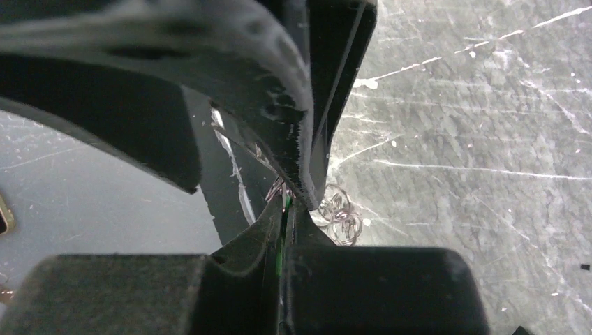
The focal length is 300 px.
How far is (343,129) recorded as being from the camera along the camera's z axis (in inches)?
15.06

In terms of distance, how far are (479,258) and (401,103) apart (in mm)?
227

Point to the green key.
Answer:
(288, 201)

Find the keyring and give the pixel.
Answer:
[339,213]

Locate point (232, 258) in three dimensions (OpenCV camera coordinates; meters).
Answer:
(-0.017, 0.023, 0.074)

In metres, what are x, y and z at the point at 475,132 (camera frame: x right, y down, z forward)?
(0.216, -0.042, 0.375)

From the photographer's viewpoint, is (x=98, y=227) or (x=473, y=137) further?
(x=98, y=227)

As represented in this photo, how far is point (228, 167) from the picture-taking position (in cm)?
39.1

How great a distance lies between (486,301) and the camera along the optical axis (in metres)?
0.398

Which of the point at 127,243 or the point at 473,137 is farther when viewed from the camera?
the point at 127,243

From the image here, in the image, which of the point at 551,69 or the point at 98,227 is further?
the point at 98,227

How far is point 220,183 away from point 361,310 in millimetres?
381

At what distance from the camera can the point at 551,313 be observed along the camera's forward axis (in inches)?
15.57

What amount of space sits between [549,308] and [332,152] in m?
0.353

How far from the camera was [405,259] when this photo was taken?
33 mm

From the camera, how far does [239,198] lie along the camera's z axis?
0.393 m

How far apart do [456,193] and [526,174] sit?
0.292 feet

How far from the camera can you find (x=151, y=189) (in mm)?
401

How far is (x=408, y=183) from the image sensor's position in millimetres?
386
